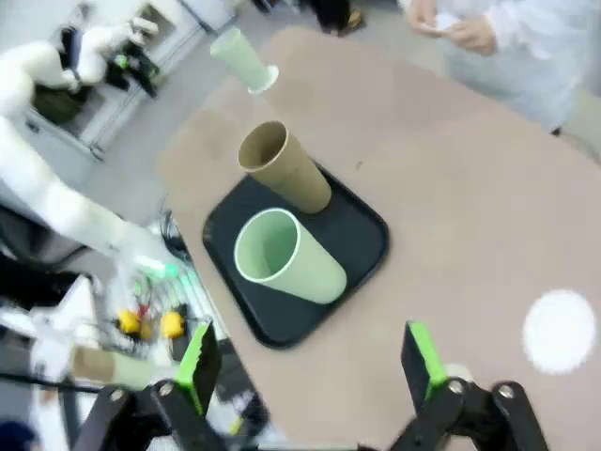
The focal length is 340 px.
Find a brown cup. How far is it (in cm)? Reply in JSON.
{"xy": [293, 182], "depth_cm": 47.5}
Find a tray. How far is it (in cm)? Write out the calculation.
Location: (349, 229)
Opposite edges: (235, 298), (346, 187)
Size in the image = sqrt((346 - 235)^2 + (298 - 187)^2) = 157 px
Actual size ≈ 26.0 cm
Depth = focal length * actual size / size in the image = 340 * 26.0 / 157 = 56.3 cm
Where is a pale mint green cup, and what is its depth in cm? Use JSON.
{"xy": [278, 256], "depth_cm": 44.6}
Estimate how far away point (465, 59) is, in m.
0.62
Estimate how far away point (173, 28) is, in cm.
325.0
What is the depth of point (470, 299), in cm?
39.3
